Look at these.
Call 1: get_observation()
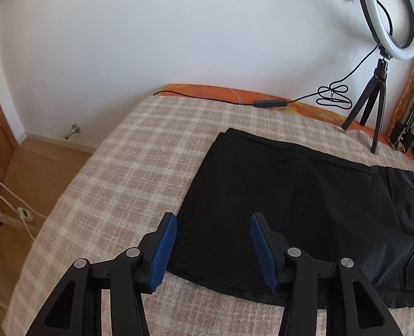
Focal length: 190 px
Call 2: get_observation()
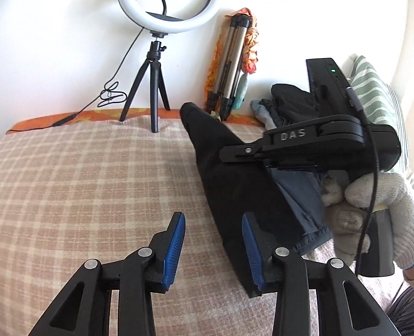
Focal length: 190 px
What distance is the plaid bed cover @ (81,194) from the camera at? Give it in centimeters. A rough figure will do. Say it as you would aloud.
twenty-two centimetres
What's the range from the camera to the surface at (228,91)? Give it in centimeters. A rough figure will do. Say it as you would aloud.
forty-four centimetres
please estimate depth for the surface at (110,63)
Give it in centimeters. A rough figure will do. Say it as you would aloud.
thirty-seven centimetres
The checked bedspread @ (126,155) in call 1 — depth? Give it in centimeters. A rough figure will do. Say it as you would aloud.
twenty-four centimetres
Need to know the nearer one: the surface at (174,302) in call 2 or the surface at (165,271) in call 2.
the surface at (165,271) in call 2
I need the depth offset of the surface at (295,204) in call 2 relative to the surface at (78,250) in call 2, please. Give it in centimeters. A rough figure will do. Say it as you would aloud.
eleven centimetres
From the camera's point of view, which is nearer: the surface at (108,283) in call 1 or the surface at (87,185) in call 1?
the surface at (108,283) in call 1
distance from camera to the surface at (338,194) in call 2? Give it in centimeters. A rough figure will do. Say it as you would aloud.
thirteen centimetres
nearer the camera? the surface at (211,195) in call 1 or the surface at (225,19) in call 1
the surface at (211,195) in call 1
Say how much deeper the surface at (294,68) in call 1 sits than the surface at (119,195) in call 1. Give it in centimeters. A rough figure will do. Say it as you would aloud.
fifteen centimetres
